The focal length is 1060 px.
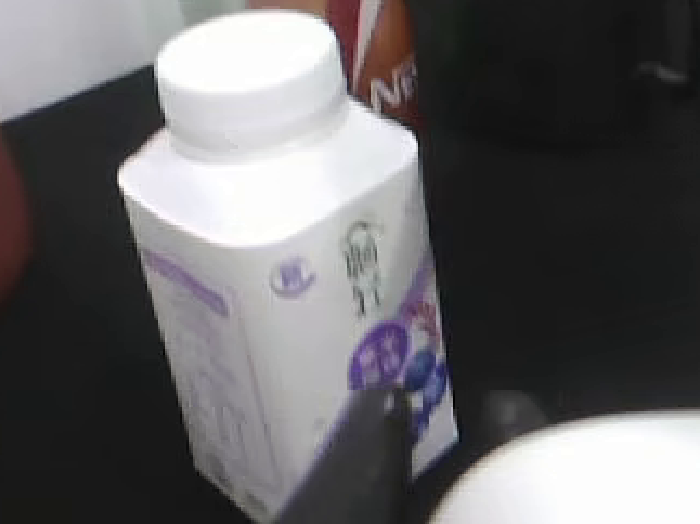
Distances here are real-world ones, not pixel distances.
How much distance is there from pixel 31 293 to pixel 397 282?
0.169m

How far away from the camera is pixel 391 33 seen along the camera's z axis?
13.34 inches

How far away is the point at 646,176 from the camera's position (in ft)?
1.246

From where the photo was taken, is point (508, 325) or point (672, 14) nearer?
point (508, 325)

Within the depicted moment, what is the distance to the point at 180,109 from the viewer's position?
226 mm

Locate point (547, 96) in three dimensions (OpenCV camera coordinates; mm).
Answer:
(75, -63, 396)

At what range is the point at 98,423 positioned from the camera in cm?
31.3

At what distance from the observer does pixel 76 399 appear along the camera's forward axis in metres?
0.322

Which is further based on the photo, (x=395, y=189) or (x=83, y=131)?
(x=83, y=131)

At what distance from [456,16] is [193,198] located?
0.220 m

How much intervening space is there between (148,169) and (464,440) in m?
0.113

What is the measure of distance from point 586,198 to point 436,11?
186 mm

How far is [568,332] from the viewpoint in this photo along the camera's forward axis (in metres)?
0.319

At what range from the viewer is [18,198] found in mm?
367

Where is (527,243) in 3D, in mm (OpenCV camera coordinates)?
(60, -6, 357)

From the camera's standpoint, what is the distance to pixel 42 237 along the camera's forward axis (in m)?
0.397

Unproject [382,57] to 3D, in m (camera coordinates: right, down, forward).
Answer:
(0.010, -0.066, 0.339)

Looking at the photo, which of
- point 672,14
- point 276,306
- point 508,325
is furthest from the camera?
point 672,14

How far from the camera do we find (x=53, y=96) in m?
0.501

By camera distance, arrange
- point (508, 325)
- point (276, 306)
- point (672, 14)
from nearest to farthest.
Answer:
1. point (276, 306)
2. point (508, 325)
3. point (672, 14)

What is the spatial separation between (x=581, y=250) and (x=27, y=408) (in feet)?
0.585

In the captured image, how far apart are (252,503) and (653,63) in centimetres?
23.9
